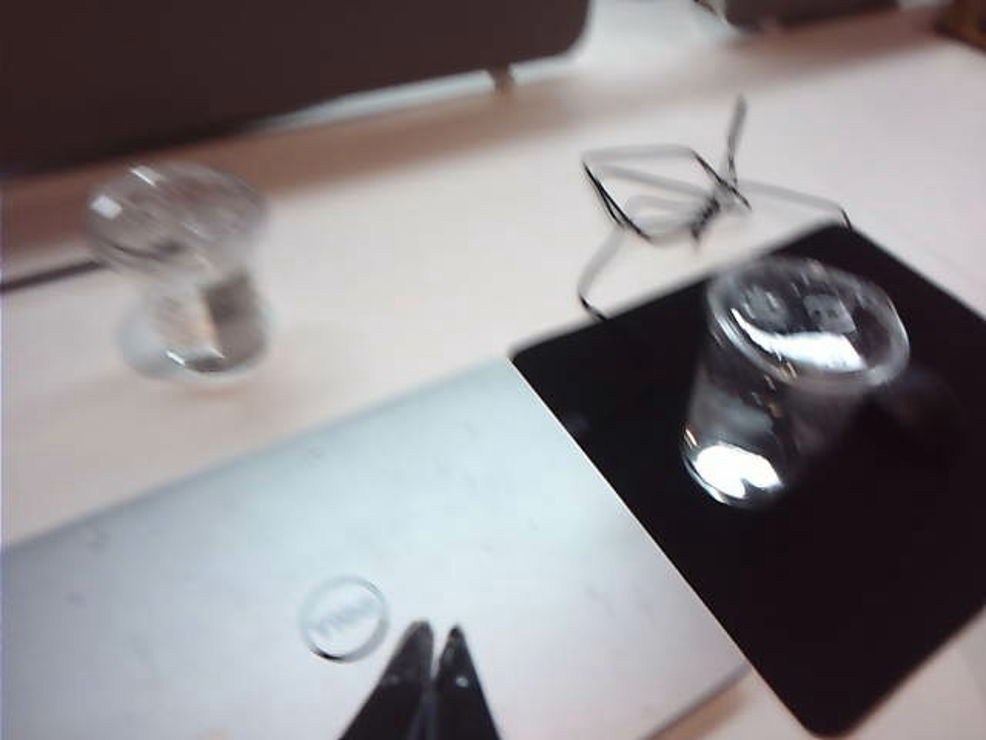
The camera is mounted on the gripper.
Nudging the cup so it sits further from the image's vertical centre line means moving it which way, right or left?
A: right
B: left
A

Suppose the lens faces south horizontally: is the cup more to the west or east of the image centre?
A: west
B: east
A

